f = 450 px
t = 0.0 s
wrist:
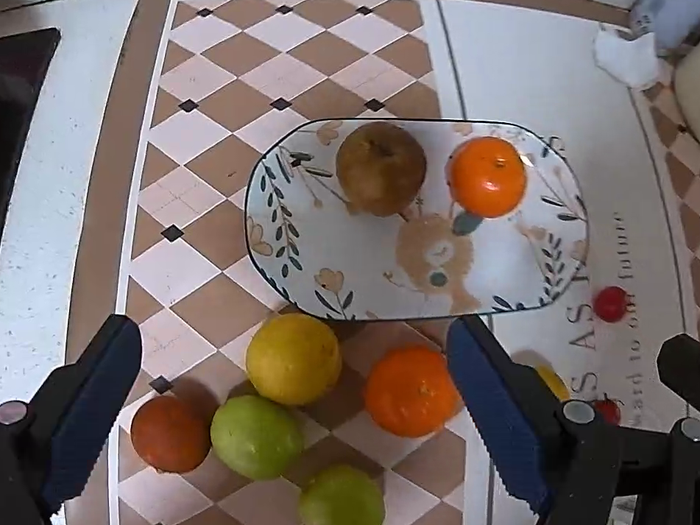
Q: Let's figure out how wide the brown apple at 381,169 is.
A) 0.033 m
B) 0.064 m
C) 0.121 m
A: B
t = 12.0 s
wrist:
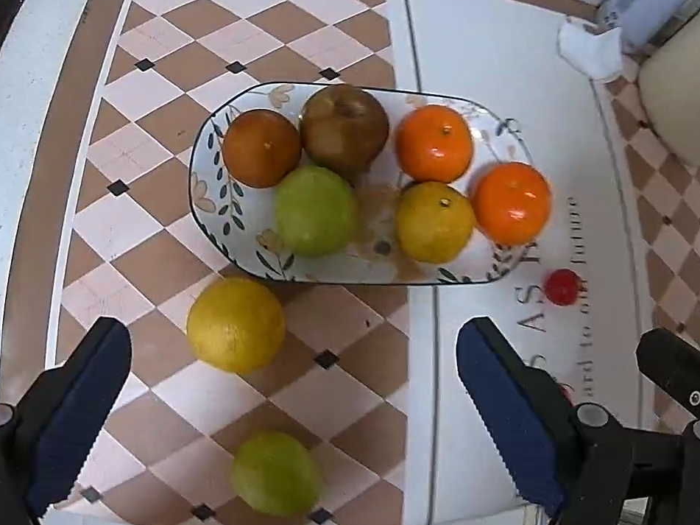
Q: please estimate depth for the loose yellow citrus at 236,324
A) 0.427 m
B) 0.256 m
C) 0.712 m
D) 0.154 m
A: B
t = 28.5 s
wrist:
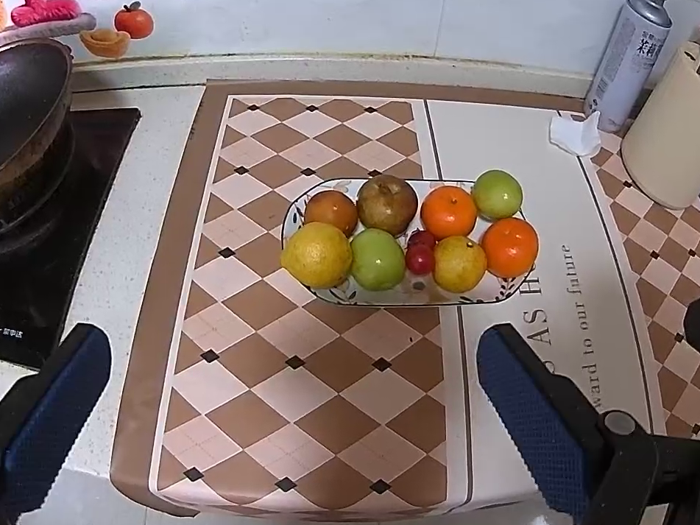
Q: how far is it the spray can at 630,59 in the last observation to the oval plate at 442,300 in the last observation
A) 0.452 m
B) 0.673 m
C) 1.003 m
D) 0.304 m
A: A
